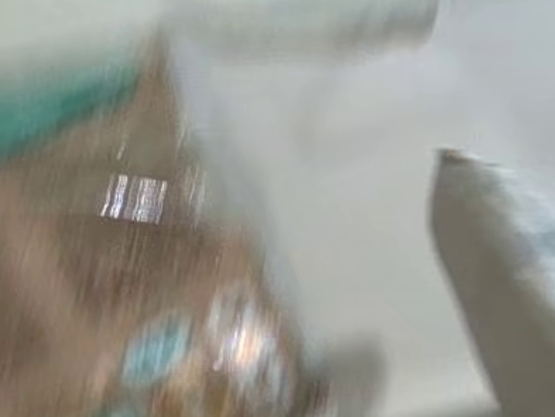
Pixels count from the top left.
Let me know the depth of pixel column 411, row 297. Around 0.526 metres
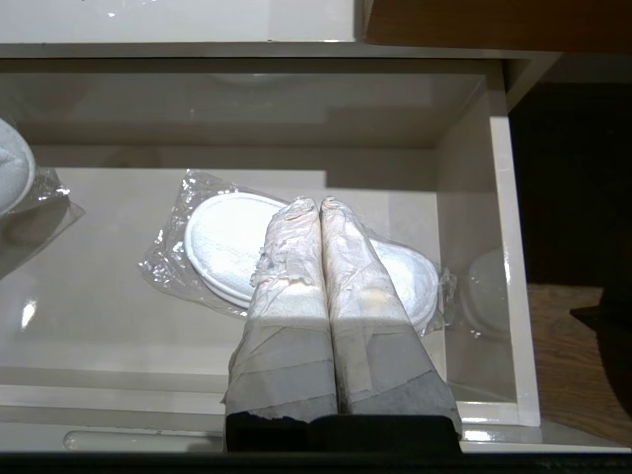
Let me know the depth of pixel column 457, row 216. Around 0.453 metres
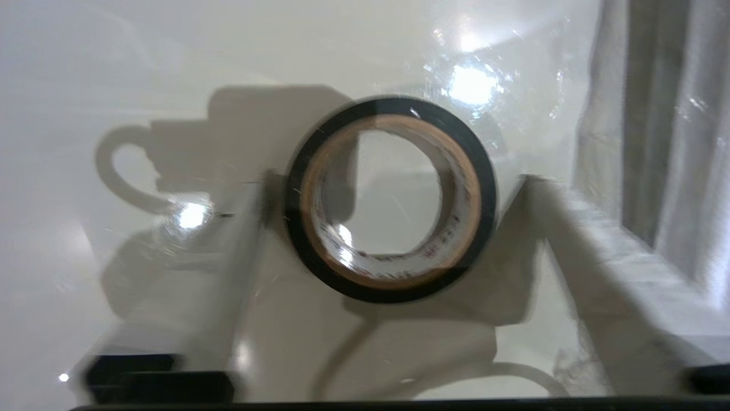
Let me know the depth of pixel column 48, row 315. Around 0.154 metres
